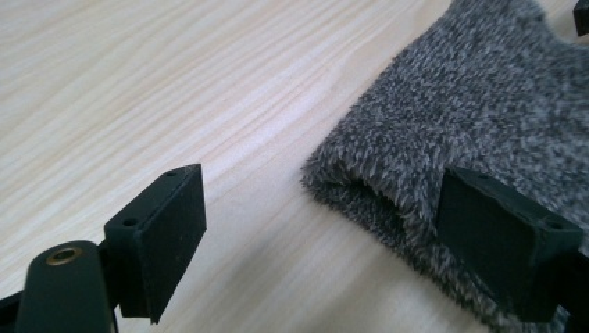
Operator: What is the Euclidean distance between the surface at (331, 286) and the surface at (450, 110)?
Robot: About 8.3 centimeters, straight-line.
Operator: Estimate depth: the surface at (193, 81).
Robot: Looks like 16.4 centimeters.
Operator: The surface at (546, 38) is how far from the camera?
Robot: The camera is 13.7 centimeters from the surface at (546, 38).
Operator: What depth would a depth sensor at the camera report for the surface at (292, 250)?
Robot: 12.3 centimeters, roughly.
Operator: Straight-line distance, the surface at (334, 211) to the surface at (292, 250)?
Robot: Around 2.4 centimeters.
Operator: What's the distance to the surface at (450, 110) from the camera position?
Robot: Looks like 11.7 centimeters.
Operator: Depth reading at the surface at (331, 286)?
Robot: It's 11.6 centimeters away.
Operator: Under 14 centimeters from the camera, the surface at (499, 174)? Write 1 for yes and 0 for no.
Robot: 1
